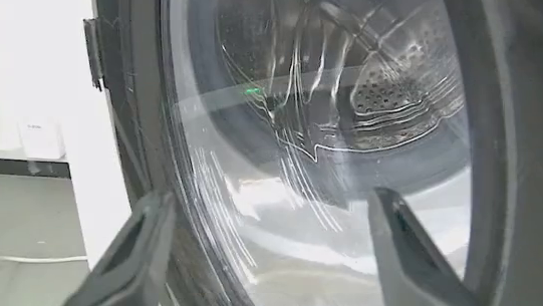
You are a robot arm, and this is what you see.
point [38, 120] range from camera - 1.125 m.
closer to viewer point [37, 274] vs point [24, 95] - Point [37, 274].
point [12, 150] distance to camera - 1.193 m.
